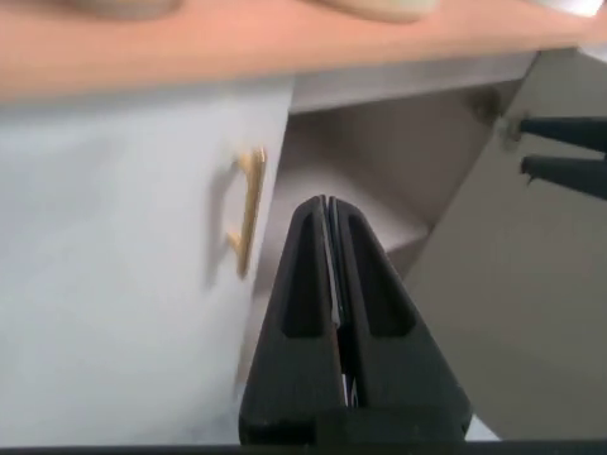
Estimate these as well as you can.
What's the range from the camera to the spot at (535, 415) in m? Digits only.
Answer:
0.72
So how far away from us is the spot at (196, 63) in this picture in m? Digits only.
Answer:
0.24
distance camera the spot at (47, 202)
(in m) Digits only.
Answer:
0.26
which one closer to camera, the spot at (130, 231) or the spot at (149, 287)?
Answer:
spot at (130, 231)
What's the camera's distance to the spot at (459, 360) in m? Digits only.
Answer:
0.79
